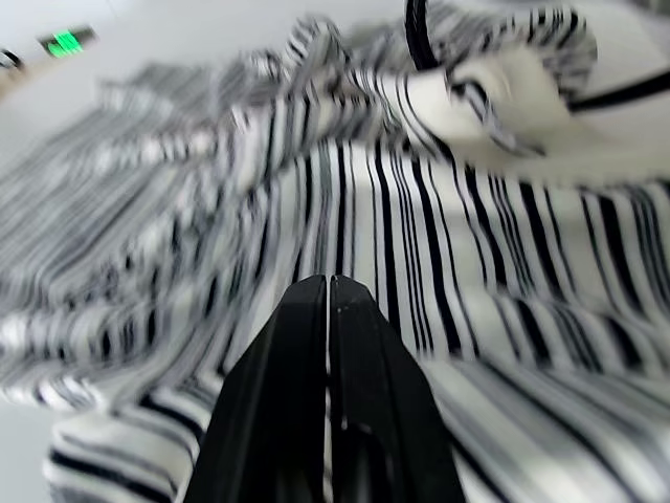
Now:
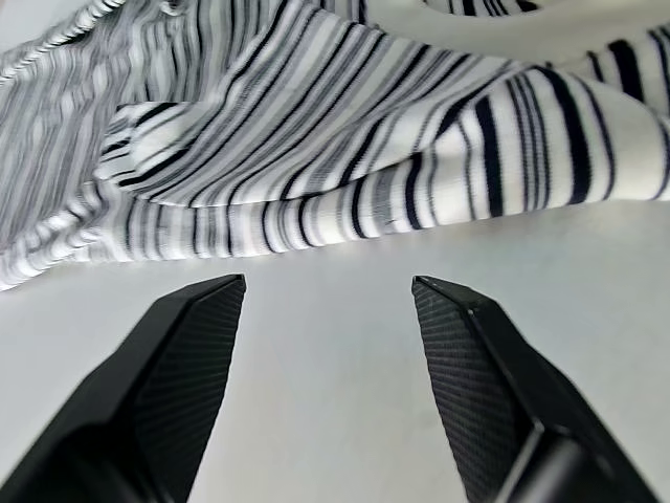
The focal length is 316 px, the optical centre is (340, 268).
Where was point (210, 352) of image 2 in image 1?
on the gripper
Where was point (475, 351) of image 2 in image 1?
on the gripper
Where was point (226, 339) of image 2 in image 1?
on the gripper
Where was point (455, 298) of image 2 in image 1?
on the gripper
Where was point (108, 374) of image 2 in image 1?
on the gripper
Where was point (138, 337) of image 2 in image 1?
on the gripper
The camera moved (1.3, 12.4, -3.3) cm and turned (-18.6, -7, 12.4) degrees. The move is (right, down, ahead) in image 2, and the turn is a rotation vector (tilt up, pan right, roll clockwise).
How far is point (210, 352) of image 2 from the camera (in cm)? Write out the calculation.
In image 1: it moves with the camera, so can't triangulate
Depth ≈ 7.7 cm
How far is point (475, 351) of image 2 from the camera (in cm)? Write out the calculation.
In image 1: it moves with the camera, so can't triangulate
Depth ≈ 6.3 cm
